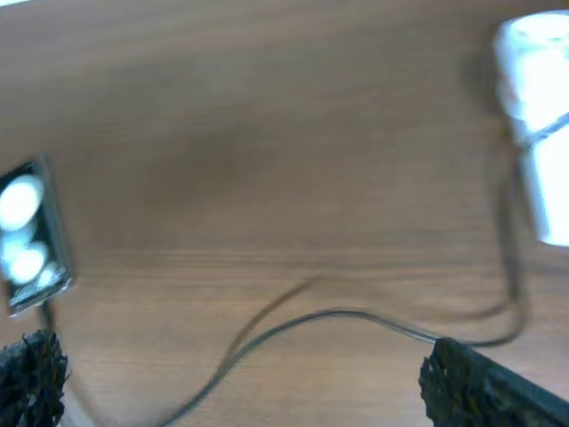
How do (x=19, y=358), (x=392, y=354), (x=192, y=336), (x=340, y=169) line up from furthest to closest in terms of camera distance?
(x=340, y=169)
(x=192, y=336)
(x=392, y=354)
(x=19, y=358)

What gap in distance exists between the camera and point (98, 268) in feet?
1.219

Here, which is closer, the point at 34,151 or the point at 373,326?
the point at 373,326

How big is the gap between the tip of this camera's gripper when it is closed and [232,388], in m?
0.257

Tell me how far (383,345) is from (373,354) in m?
0.010

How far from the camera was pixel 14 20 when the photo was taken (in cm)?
50.9

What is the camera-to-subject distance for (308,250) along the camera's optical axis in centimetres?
35.3

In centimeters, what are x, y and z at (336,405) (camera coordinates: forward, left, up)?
(31.1, -4.0, -15.2)

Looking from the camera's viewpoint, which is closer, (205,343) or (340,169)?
(205,343)

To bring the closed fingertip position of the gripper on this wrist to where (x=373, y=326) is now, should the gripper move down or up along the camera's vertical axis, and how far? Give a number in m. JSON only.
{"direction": "down", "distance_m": 0.059}

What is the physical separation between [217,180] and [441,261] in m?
0.218

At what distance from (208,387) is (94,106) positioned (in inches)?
13.46

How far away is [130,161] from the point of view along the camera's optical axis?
408mm

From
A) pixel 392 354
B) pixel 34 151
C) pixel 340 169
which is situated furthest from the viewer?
pixel 34 151

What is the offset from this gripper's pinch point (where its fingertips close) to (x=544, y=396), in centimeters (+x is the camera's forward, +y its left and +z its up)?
(-2.5, -5.3, 0.3)

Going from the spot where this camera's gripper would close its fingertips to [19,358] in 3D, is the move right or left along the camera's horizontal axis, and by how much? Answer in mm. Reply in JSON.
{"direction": "left", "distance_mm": 44}

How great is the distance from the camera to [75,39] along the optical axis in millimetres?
481

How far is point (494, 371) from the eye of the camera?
7.7 centimetres

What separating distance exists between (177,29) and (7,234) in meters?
0.311

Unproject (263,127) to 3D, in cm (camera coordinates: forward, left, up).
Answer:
(40.0, 2.2, 8.9)

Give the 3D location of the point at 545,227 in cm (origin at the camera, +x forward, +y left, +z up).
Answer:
(32.5, -20.7, -1.1)

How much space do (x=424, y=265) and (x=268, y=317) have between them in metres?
0.140

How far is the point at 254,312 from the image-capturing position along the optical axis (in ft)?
1.117

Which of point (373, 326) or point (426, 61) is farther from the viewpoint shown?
point (426, 61)

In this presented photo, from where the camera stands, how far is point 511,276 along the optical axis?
32.6cm

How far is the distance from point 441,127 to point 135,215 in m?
0.312

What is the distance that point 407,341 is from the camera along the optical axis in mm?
320
